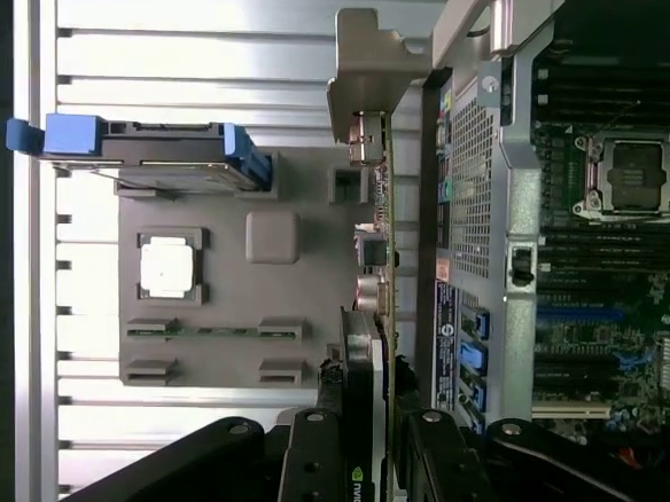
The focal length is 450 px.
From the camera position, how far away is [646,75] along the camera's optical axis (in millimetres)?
366

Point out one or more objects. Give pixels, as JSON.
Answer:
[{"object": "silver bracket", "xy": [363, 81]}]

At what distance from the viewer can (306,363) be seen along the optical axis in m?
0.39

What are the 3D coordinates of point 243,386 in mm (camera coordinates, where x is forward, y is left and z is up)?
(393, 79, -118)

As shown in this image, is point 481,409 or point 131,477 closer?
point 131,477

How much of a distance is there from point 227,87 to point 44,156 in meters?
0.19

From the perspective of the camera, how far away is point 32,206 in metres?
0.39

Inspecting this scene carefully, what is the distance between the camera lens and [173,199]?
38.6 centimetres

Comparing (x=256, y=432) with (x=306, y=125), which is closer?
(x=256, y=432)

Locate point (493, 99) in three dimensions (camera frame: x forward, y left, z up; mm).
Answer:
(236, -84, 81)

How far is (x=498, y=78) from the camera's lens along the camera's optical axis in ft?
0.78

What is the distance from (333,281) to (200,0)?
0.879ft

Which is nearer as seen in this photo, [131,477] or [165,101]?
[131,477]

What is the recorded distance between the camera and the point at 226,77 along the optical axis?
389mm

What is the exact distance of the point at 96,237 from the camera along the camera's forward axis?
39.5cm

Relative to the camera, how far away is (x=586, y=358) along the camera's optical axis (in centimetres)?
37.8

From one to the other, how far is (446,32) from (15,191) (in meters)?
0.38

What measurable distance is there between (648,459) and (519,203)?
279 mm
